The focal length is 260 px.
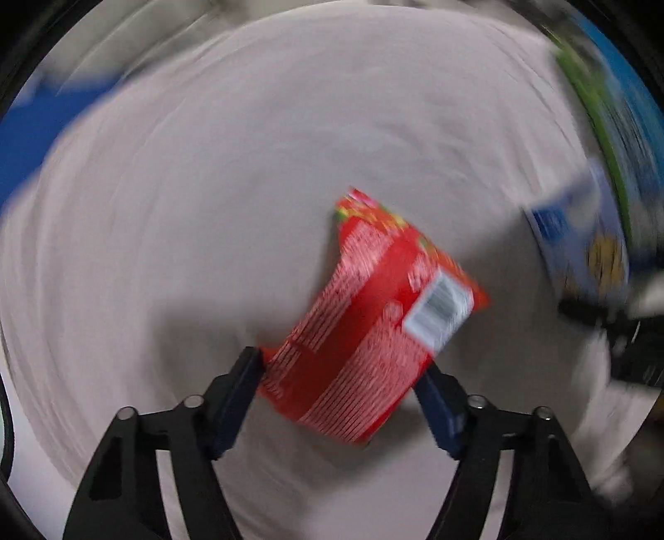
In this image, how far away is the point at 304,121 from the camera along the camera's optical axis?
10.8cm

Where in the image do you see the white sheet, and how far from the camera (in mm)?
[207, 187], 111 mm

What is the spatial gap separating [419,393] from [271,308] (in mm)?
74

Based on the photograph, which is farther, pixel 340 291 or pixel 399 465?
pixel 399 465

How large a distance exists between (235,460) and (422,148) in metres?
0.203

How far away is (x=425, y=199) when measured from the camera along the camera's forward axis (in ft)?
0.362

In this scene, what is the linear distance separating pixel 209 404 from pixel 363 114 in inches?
5.60

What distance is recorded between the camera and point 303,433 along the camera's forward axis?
0.381ft

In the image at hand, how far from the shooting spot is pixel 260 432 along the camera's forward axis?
0.380 ft

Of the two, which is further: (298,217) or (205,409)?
(298,217)

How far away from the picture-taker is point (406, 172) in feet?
0.360

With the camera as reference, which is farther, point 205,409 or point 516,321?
point 516,321

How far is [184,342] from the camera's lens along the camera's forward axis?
0.114m

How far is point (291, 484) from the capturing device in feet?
0.386

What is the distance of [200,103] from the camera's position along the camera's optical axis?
10.8 cm

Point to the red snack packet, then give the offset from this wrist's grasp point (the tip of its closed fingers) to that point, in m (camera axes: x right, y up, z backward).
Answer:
(373, 320), offset (0.015, 0.021, 0.041)

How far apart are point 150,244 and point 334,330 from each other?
10.9 cm

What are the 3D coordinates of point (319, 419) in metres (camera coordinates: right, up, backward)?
(-0.006, -0.057, -0.094)

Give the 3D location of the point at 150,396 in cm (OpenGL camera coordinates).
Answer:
(-11.4, -7.2, -11.5)
